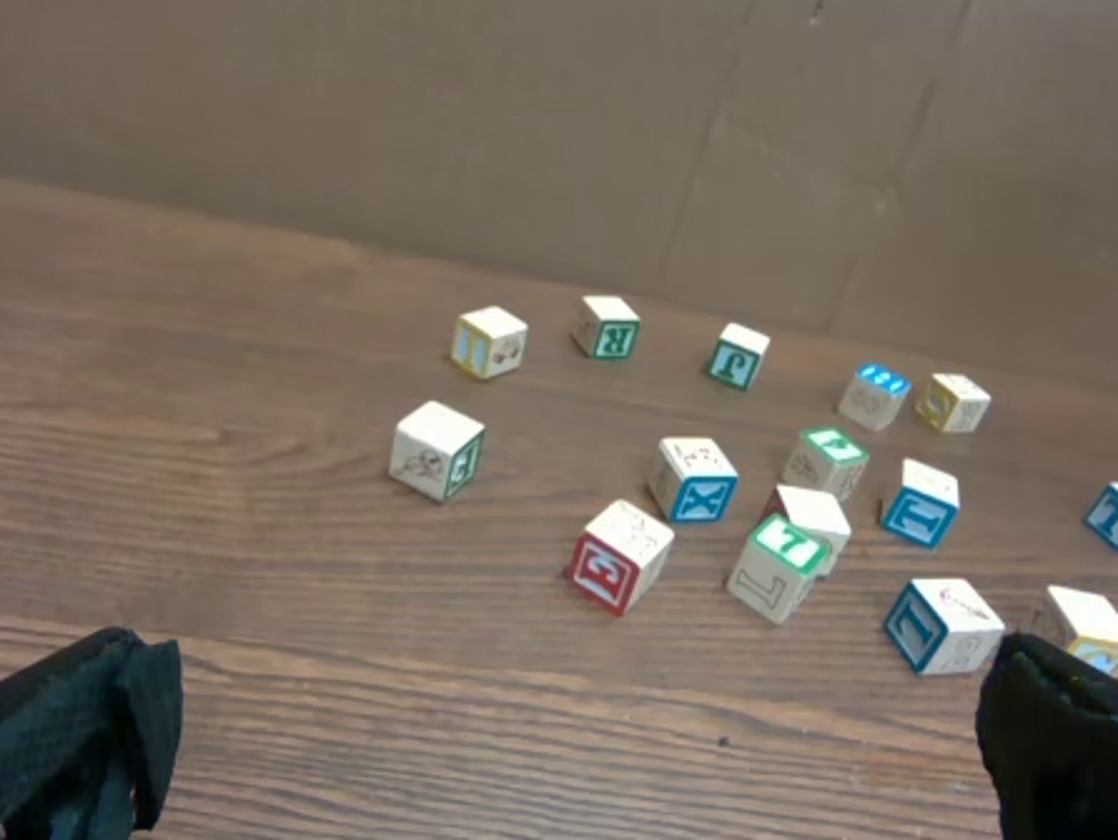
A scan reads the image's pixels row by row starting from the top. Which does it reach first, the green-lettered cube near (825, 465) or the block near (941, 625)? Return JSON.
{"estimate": "the green-lettered cube"}

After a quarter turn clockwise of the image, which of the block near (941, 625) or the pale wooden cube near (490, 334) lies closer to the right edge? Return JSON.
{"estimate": "the pale wooden cube"}

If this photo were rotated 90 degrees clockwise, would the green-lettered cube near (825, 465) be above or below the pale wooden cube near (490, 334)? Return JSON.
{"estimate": "below"}

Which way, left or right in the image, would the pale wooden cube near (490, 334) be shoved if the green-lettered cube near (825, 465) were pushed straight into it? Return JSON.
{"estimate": "left"}

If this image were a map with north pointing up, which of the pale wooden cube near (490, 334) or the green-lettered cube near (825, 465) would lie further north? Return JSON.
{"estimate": "the pale wooden cube"}

